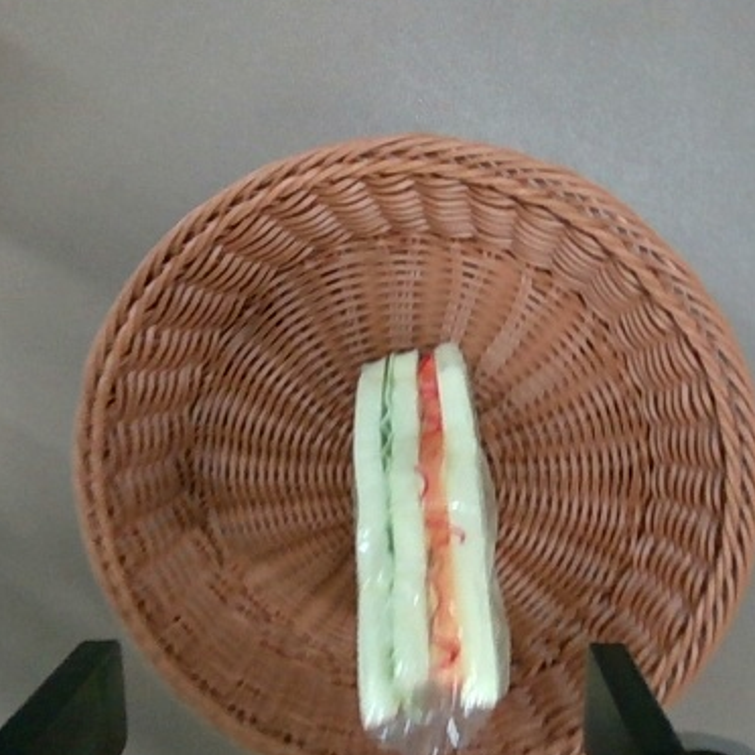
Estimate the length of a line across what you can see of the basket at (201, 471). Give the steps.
Real size ≈ 28.6 cm
Opposite edges: (147, 652), (690, 274)
Apparent size = √((690 - 147)² + (652 - 274)²) = 662 px
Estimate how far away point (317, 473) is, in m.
0.376
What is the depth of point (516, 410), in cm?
35.4
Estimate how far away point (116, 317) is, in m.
0.328
